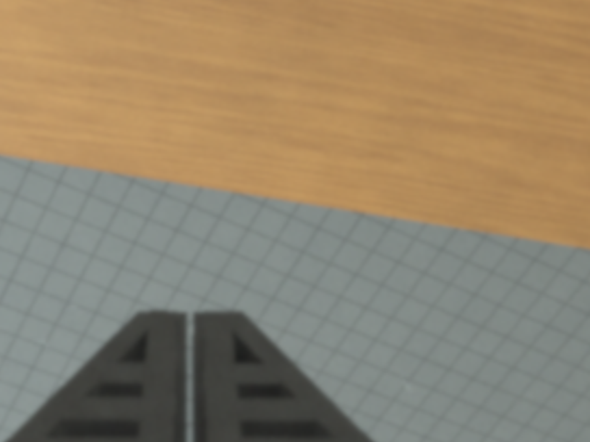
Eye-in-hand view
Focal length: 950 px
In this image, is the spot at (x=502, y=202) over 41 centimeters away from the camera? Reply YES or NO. NO.
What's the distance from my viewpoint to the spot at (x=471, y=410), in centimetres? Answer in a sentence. The spot at (x=471, y=410) is at a depth of 34.7 centimeters.
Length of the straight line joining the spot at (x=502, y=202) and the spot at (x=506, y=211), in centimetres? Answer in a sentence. The spot at (x=502, y=202) and the spot at (x=506, y=211) sit about 0.4 centimeters from each other.
